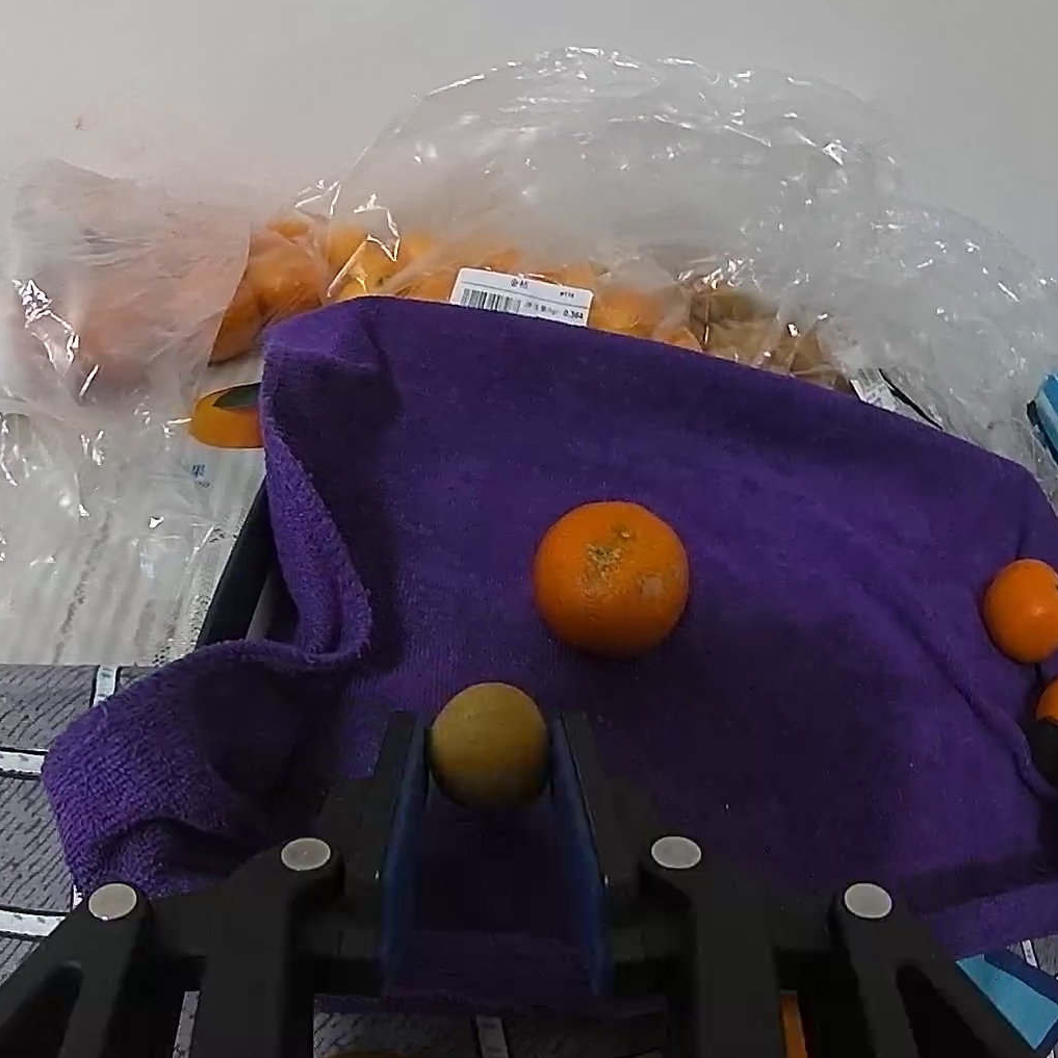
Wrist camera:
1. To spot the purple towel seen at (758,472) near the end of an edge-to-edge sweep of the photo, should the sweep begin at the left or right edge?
left
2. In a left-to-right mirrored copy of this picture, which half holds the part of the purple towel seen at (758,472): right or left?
left
